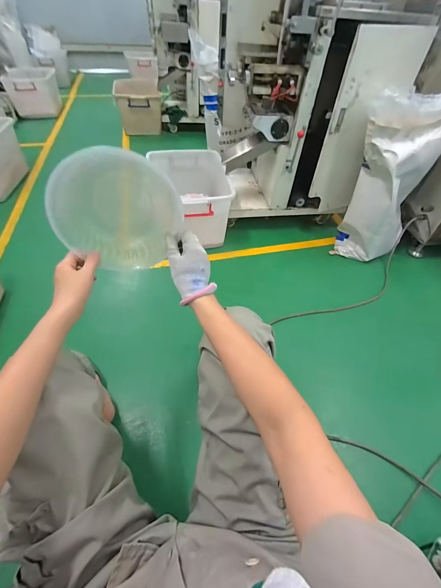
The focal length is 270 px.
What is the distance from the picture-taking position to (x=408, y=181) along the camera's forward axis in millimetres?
1297

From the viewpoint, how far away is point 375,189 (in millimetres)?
1156

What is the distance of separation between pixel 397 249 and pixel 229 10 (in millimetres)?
1433

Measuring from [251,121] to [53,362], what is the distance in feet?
4.006

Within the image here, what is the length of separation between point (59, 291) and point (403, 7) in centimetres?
242.5

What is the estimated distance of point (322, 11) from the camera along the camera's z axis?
3.074ft

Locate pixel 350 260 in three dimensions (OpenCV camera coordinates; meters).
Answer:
(0.700, -0.181, 1.429)

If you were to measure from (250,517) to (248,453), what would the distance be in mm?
97

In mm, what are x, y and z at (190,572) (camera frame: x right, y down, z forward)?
(-33, 314, 314)

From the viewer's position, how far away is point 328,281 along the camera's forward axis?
58.86 inches

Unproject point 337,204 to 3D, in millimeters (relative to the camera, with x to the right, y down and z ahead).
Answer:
(659, -502, 1491)

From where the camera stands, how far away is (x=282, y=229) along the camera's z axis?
162.3 cm

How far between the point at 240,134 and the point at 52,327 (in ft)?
5.994

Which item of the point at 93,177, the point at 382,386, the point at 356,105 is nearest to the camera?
the point at 93,177

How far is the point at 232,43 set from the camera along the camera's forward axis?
1194 mm

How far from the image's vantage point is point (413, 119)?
100.5 cm

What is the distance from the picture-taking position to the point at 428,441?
163.0cm

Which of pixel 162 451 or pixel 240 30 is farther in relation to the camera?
pixel 240 30

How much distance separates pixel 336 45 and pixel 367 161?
50.1cm

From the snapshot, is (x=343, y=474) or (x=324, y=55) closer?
(x=343, y=474)

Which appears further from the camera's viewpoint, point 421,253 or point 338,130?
point 421,253

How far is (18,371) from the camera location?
36.5cm

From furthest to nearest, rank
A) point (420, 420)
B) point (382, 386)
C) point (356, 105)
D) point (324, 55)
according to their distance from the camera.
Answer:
point (382, 386) → point (420, 420) → point (356, 105) → point (324, 55)
